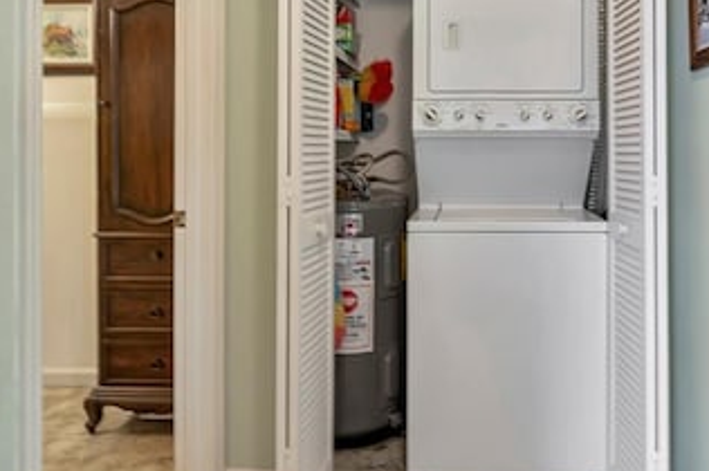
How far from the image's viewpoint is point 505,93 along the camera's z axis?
8.50ft

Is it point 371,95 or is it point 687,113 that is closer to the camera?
point 687,113

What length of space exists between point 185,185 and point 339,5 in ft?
3.51

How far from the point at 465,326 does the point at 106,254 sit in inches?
64.7

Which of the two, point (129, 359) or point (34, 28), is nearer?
point (34, 28)

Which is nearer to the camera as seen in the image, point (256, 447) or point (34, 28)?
point (34, 28)

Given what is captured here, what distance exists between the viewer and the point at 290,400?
7.32ft

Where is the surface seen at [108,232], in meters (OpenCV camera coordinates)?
(-1.06, -0.03, 3.15)

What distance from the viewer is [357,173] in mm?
3224

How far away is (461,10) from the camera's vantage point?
258cm

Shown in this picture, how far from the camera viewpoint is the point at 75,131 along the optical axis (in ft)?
12.4

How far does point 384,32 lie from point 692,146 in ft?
5.68

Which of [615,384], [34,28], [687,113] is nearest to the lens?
[34,28]

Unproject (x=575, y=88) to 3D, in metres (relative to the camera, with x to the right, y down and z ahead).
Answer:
(0.88, -0.58, 2.53)

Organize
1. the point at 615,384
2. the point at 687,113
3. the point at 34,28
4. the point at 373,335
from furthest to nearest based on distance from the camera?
the point at 373,335 > the point at 615,384 > the point at 687,113 > the point at 34,28

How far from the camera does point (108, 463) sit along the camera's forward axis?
3.00 metres

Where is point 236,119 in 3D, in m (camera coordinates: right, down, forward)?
(-0.42, -0.43, 2.52)

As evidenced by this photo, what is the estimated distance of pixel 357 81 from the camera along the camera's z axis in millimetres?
3205

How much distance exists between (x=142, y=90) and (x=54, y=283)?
4.56 feet

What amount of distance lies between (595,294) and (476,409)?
24.0 inches

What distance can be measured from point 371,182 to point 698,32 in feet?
5.97

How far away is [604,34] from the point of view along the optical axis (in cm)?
248

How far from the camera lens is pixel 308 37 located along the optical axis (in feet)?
7.21
